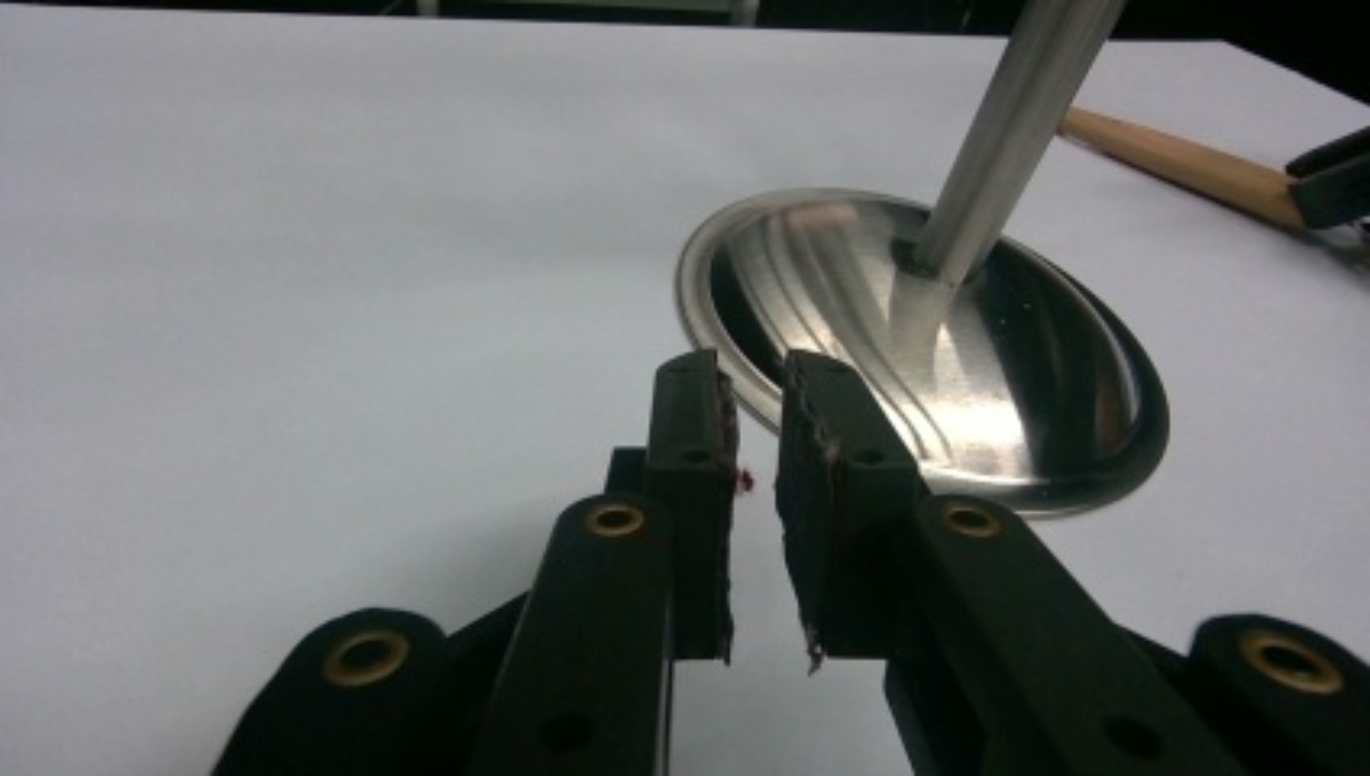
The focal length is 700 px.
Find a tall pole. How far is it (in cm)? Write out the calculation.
Pixel: (1009, 134)
Opposite edges: (978, 117), (1044, 150)
Span in the image = sqrt((1044 - 978)**2 + (150 - 117)**2) = 74 px
True span ~ 1.8 cm
Depth = focal length * true span / span in the image = 700 * 1.8 / 74 = 17.0 cm
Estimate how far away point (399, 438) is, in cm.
15.2
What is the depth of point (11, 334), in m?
0.155
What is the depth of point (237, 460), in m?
0.141
